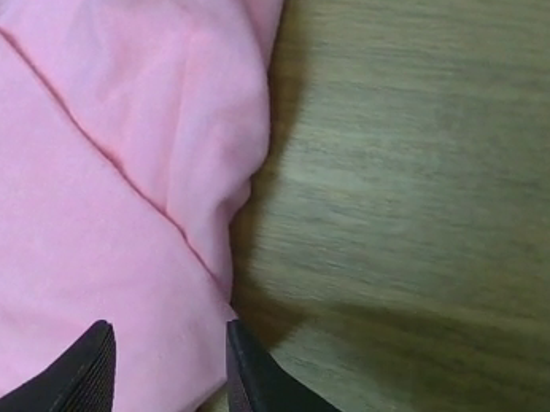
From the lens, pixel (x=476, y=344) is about 15.2 cm away.
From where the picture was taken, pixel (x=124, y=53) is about 17.6 cm away.
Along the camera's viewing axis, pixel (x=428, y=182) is 15.6 cm out.
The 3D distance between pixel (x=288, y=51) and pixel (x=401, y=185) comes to 4.6 cm.
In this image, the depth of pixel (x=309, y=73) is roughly 16.8 cm.
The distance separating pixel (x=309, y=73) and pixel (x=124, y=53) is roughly 5.2 cm.
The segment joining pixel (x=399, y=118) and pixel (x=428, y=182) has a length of 1.7 cm.
